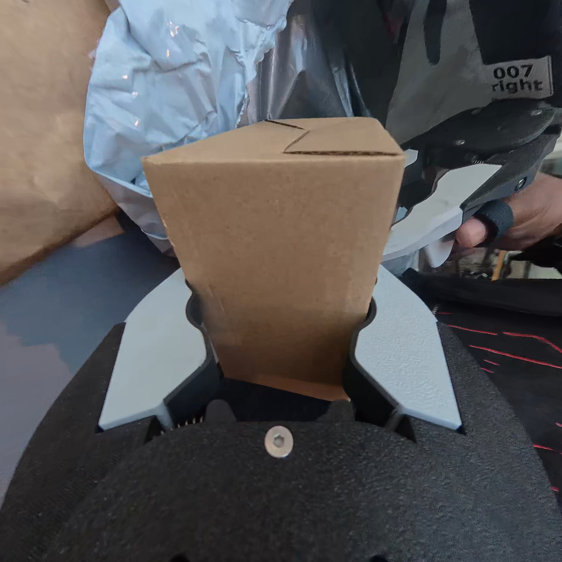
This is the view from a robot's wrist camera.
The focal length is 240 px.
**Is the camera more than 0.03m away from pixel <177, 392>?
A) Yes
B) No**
A

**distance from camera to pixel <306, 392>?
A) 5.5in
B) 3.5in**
A

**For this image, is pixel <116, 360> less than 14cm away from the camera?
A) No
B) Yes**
B

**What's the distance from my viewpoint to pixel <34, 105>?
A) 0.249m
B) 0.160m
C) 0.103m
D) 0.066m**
C

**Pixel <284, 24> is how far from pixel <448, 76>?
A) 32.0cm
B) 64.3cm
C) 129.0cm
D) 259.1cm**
A

